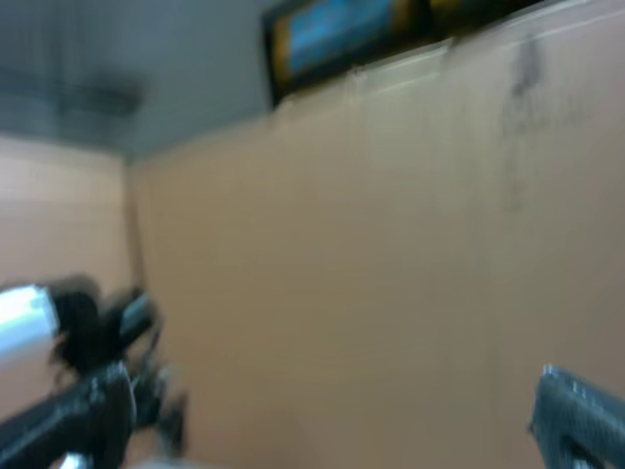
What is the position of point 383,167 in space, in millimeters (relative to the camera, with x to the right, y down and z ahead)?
(112, -105, 660)

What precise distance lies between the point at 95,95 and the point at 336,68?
1.681 metres

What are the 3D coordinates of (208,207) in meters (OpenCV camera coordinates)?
(-0.212, -0.055, 0.880)

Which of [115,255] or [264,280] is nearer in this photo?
[264,280]

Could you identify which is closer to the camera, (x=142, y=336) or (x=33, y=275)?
(x=142, y=336)

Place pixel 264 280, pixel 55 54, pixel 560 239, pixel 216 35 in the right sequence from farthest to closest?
pixel 55 54 > pixel 216 35 > pixel 264 280 > pixel 560 239

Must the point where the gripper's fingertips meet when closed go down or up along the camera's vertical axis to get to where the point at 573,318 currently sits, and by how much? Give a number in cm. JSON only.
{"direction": "down", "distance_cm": 7.3}

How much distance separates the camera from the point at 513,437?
568mm

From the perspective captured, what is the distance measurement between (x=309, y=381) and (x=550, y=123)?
0.560 m

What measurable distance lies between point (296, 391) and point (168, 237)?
44.3 cm

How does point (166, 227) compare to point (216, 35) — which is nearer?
point (166, 227)

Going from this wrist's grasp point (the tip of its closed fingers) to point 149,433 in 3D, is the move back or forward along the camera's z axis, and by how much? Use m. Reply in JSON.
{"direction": "forward", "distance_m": 0.433}

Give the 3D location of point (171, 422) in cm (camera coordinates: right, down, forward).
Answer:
(-18.1, 24.2, 55.0)

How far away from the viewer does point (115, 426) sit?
0.090 meters

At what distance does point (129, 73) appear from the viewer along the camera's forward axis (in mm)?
1959

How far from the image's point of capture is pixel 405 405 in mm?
655

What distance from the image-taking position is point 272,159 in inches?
30.74

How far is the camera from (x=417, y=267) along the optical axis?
0.635 metres

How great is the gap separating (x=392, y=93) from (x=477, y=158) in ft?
0.551

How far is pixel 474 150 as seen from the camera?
58.1cm

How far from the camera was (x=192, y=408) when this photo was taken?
93.6 cm

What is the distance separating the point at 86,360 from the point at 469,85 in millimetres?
612

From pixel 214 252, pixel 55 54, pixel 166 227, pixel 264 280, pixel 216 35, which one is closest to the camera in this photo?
pixel 264 280

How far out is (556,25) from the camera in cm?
51.7

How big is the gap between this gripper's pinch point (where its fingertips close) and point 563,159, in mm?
546

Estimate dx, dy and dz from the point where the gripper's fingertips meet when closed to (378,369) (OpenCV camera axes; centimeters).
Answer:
(10.2, 18.3, 58.4)

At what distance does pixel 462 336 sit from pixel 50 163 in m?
0.916
